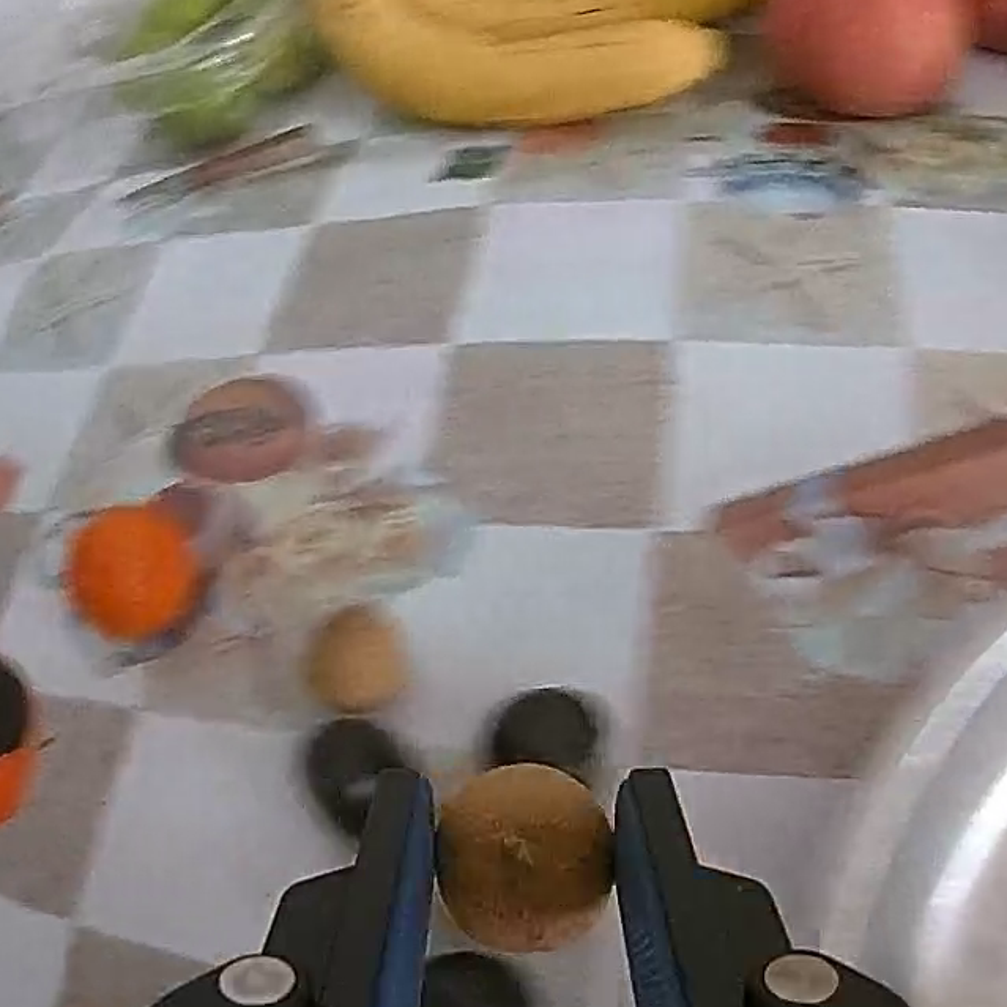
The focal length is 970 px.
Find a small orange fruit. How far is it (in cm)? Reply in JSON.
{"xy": [136, 572], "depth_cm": 23.8}
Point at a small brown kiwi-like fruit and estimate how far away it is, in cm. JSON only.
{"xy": [520, 836], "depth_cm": 11.9}
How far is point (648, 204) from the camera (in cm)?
29.9
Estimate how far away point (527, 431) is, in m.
0.26
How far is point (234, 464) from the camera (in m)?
0.28
